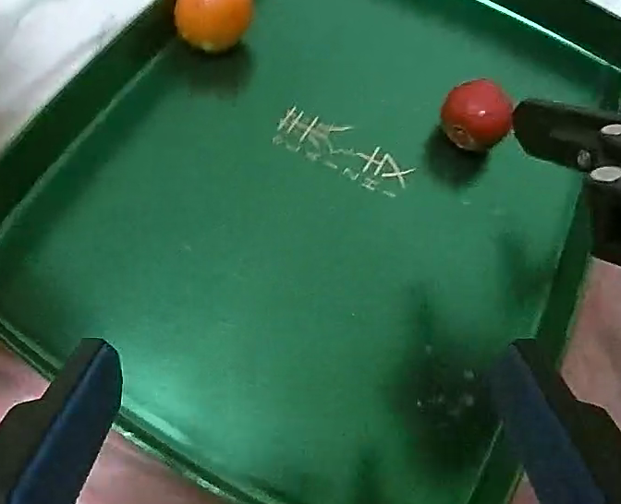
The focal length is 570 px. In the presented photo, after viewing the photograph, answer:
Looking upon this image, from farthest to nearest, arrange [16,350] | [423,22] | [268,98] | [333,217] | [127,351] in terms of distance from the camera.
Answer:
[423,22] → [268,98] → [333,217] → [127,351] → [16,350]

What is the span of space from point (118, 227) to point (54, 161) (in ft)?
0.147

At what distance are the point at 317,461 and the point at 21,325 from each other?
4.79 inches

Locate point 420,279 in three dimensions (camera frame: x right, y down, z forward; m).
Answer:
(0.044, 0.011, 0.224)

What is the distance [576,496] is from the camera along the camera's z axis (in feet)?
0.246

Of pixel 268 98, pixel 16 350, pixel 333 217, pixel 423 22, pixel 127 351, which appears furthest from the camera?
pixel 423 22

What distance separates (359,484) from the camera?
0.620 feet

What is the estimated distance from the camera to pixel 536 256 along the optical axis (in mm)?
234

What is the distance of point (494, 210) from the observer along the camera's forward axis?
0.794ft

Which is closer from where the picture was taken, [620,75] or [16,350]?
[16,350]

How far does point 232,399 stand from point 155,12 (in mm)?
175

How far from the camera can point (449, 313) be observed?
0.720 feet

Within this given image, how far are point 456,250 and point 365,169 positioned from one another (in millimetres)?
53

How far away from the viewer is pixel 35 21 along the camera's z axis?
25.4cm

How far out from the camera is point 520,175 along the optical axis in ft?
0.823

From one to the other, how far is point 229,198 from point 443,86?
0.123 metres

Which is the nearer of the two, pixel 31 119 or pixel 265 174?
pixel 31 119

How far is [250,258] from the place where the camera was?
22.1 centimetres

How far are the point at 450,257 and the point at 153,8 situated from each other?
6.83 inches

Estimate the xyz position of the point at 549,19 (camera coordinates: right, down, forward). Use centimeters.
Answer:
(14.1, -13.3, 29.1)

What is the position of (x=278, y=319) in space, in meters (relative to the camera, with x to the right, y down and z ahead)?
(-0.012, 0.026, 0.212)

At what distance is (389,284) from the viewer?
0.729ft

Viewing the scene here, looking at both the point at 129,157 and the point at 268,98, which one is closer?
the point at 129,157
